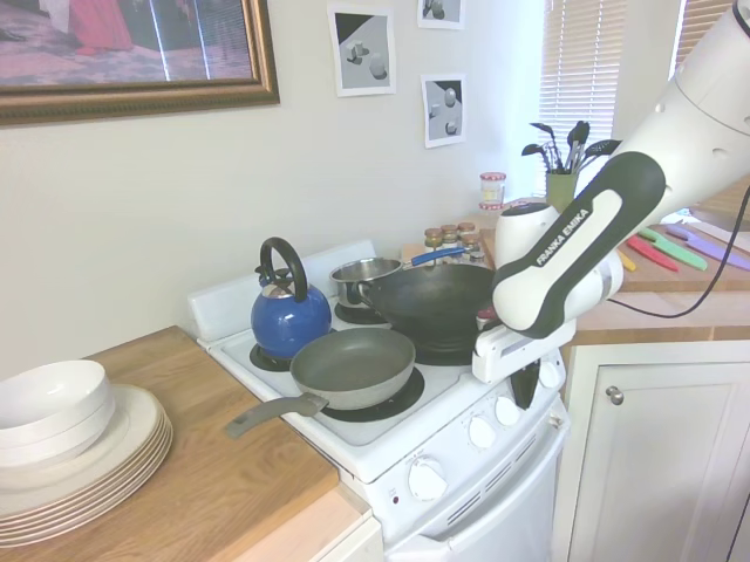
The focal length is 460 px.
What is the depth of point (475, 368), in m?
0.699
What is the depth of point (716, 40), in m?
0.366
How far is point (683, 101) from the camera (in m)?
0.394
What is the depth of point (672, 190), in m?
0.409
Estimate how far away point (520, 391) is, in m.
0.758
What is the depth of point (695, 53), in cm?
38.7
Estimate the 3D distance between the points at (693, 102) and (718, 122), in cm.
2.7
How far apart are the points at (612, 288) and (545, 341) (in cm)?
18.2
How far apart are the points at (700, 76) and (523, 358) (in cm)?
44.7
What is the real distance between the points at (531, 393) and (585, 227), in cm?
39.4
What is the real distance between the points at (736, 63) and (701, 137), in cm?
5.8
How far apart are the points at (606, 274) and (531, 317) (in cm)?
11.7
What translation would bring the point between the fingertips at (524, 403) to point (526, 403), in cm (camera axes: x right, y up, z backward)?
-0.1, 0.4, 1.6
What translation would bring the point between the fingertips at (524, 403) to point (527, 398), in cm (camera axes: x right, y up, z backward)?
0.0, 1.3, 1.8
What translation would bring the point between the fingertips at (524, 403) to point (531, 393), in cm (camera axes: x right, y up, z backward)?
0.6, 2.0, 1.7
